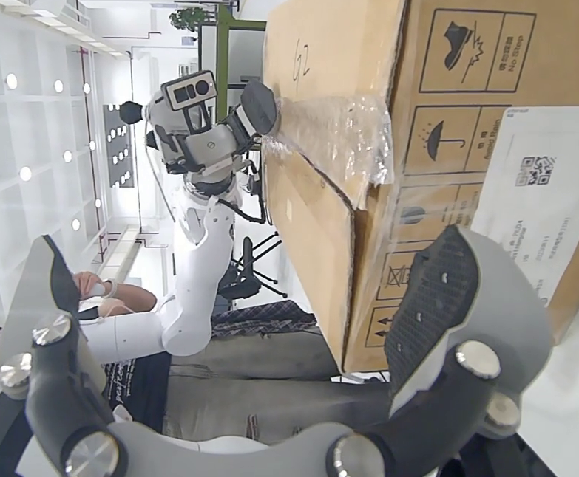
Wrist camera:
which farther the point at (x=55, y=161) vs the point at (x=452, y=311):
The point at (x=55, y=161).
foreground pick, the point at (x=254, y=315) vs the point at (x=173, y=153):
The point at (x=173, y=153).
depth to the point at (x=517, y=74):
15.8 cm.
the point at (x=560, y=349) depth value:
27.2 cm.
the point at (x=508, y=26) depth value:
14.7 cm.
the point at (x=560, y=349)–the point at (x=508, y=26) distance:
23.4 cm.
